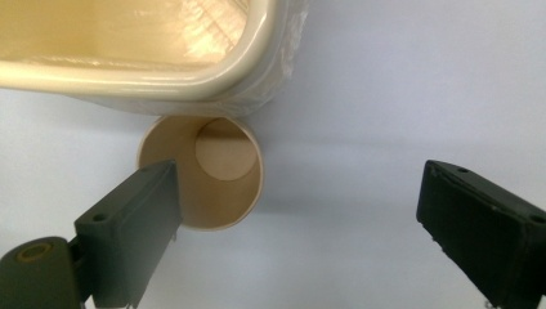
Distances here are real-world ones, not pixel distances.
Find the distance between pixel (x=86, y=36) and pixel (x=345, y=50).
19.9 cm
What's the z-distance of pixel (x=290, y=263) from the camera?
25.0 cm
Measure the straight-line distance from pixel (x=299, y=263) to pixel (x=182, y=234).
10.8 cm
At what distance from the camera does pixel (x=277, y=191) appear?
23.9 cm
